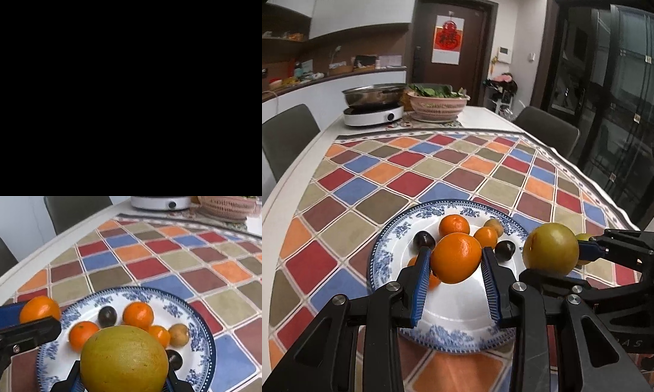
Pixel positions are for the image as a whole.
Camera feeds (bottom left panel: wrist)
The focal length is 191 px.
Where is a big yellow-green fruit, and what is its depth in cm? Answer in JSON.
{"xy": [123, 366], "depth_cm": 8.6}
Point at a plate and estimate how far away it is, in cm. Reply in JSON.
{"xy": [199, 317], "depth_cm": 23.8}
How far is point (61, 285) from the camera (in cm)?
35.3
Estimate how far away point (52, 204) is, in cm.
69.2
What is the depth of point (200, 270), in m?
0.338
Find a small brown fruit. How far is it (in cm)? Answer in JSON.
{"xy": [178, 334], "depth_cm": 21.2}
